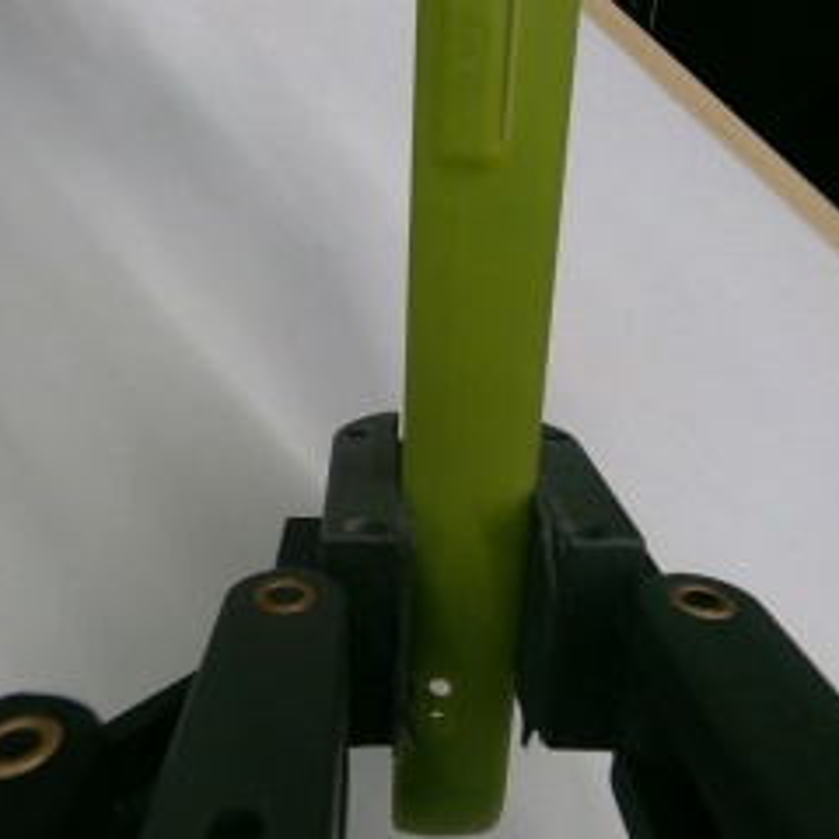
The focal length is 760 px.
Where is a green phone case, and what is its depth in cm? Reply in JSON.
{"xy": [480, 435], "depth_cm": 8.0}
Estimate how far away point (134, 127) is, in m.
0.215
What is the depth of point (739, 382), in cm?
25.9
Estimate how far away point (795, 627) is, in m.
0.209
